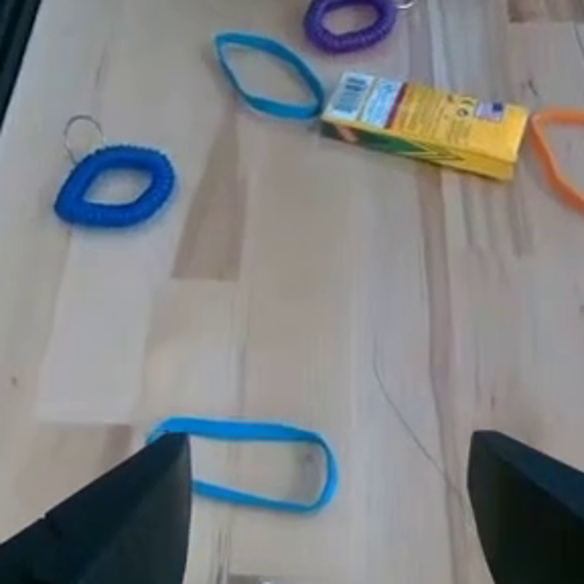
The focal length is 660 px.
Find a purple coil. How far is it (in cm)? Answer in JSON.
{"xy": [374, 35], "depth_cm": 35.6}
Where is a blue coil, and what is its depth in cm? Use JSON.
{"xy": [90, 213], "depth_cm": 30.8}
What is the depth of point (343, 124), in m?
0.322
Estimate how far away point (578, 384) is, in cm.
27.1
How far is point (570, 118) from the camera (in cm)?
33.2
